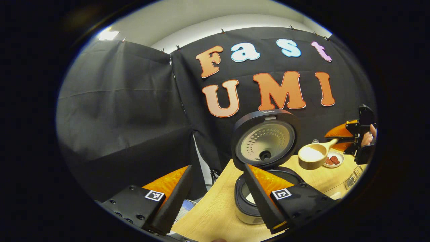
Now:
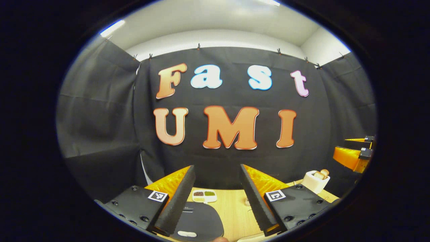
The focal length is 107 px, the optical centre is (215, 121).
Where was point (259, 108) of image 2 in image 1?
[298, 71]
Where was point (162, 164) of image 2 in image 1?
[215, 143]
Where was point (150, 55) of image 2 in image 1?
[177, 46]
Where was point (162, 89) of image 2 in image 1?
[206, 69]
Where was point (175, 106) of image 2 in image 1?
[224, 80]
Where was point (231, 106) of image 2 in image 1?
[275, 72]
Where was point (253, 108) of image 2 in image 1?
[294, 71]
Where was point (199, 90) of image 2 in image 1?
[242, 63]
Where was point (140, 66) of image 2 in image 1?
[171, 57]
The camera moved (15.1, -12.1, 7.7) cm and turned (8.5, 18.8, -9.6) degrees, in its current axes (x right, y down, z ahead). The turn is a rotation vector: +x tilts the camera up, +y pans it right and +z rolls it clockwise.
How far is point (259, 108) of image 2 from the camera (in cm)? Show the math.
Match in image 1: (298, 71)
Lens distortion: too large to triangulate
Depth ≈ 63.7 cm
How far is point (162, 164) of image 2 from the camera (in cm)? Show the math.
Match in image 1: (215, 143)
Lens distortion: too large to triangulate
Depth ≈ 83.8 cm
